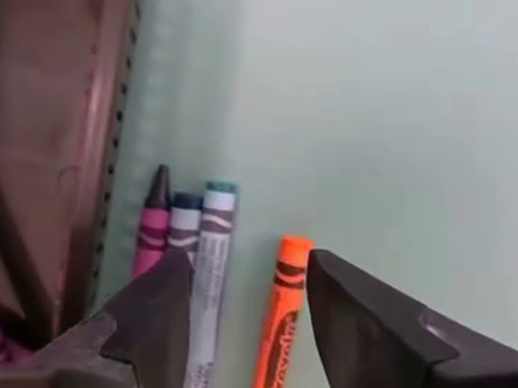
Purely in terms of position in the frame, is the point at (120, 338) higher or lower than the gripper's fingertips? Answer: lower
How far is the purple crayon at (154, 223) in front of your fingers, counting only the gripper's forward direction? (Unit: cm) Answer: about 2.1 cm
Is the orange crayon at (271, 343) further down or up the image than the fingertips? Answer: down
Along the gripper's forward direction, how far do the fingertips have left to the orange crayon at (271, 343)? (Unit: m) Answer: about 0.009 m
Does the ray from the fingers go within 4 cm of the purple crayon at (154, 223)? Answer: yes
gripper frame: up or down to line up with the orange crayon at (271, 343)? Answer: down
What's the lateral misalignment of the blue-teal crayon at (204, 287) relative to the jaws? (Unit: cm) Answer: left 1.0 cm
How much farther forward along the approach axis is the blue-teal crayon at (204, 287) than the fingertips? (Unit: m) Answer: about 0.017 m
